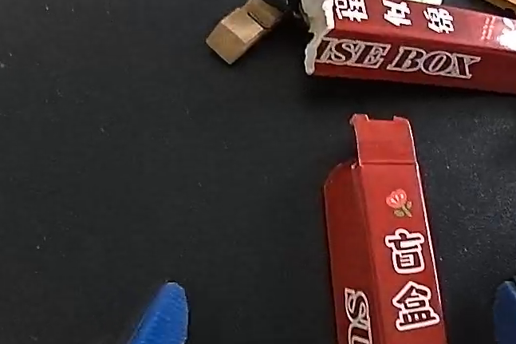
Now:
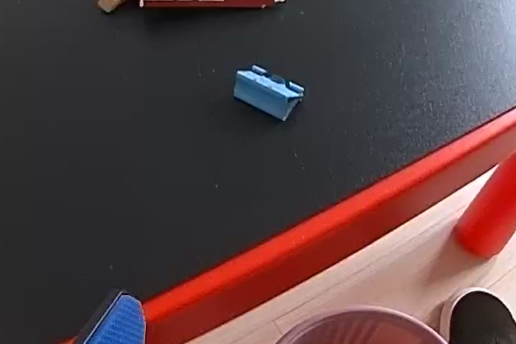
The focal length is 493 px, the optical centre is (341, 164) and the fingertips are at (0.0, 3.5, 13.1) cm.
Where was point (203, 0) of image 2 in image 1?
[434, 74]
